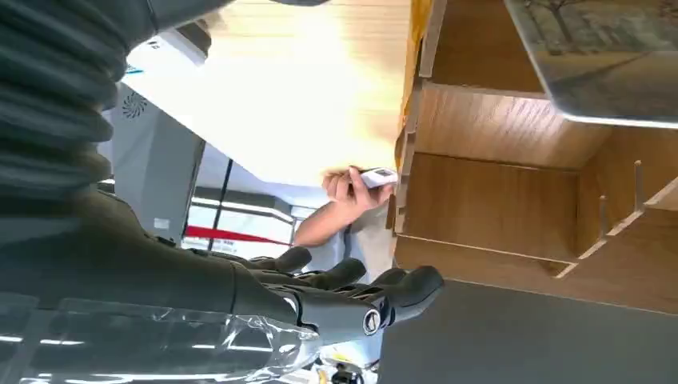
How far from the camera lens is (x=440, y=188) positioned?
19.7 centimetres

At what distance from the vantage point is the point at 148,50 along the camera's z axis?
224mm

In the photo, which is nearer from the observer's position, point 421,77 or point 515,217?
point 421,77

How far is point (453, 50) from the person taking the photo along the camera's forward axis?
0.364 feet

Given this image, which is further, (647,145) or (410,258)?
(410,258)

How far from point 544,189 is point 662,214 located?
3.10 inches

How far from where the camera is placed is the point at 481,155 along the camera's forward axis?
195mm

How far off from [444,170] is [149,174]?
1052 mm

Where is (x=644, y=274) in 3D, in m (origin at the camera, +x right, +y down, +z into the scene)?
(0.171, 0.045, 0.192)

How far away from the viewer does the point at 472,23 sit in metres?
0.112

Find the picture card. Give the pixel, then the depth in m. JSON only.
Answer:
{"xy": [608, 56], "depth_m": 0.062}

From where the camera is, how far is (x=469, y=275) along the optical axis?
0.205 m

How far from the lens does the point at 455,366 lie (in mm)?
287

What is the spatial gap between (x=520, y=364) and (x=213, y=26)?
346mm

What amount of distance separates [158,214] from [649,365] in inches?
45.18

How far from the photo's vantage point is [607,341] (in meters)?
0.287

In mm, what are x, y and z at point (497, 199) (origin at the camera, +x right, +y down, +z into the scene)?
(87, 3, 191)

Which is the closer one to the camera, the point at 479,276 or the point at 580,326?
the point at 479,276
